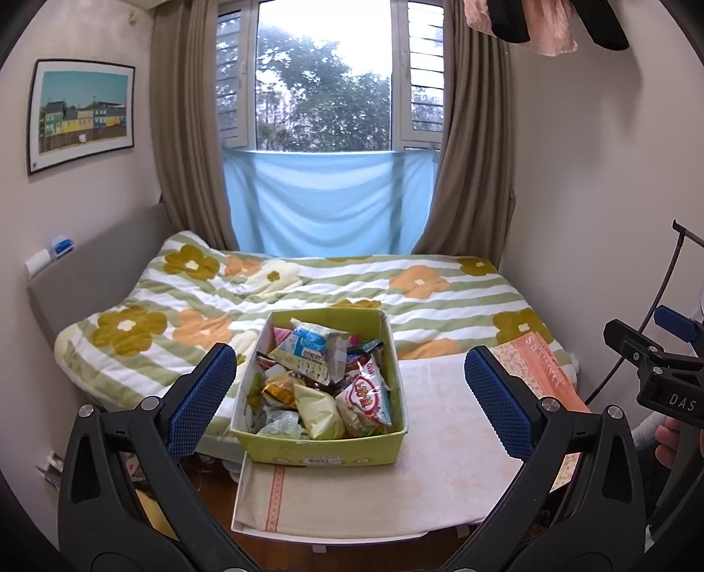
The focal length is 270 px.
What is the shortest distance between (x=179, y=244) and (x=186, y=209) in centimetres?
29.1

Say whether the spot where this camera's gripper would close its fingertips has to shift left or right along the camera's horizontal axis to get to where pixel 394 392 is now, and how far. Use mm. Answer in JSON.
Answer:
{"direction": "right", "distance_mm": 70}

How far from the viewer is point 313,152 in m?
1.539

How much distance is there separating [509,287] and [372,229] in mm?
925

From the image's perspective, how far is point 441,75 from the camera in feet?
4.374

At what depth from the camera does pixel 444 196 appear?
142.0 cm

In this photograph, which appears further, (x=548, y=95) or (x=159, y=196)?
(x=159, y=196)

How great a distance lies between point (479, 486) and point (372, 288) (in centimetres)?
98.1

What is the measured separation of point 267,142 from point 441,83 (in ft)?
3.846

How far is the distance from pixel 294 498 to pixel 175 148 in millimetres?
1691

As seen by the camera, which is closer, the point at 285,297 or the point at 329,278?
the point at 285,297

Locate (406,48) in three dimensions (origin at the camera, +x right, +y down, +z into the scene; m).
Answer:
(0.344, -1.385, 1.241)

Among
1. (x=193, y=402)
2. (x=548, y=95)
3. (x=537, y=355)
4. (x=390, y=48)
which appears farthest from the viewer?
(x=390, y=48)

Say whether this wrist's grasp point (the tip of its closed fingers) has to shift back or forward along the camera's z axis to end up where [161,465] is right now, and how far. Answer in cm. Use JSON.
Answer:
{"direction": "back", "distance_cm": 8.9}

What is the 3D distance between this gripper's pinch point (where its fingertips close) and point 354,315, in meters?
0.458

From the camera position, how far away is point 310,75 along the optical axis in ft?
4.347

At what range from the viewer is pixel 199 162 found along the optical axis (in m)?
1.303

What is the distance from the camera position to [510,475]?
30.9cm

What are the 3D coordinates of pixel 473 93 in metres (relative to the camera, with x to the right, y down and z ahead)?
(0.670, -0.975, 1.150)

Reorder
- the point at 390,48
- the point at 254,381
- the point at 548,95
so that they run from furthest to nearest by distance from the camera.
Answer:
the point at 390,48, the point at 548,95, the point at 254,381

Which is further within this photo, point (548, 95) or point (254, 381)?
point (548, 95)

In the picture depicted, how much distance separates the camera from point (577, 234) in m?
0.860

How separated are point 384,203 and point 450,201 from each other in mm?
421

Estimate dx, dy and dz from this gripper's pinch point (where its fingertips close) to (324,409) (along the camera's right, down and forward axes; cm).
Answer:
(-4.0, 17.3, 23.7)

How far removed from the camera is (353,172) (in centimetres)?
158.0

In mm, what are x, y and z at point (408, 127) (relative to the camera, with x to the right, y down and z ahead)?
(353, -881, 1480)

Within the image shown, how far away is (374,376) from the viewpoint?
0.380 metres
